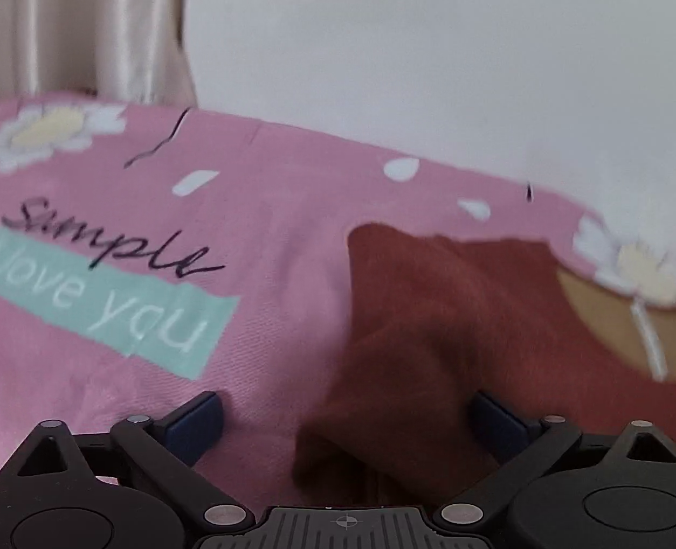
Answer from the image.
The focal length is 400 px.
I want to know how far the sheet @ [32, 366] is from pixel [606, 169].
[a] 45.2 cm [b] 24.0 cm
a
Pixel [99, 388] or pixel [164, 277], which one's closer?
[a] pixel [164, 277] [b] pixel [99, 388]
b
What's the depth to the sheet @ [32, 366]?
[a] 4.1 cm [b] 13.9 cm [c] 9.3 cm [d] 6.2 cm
b
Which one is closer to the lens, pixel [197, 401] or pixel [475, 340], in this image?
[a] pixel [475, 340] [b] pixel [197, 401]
b
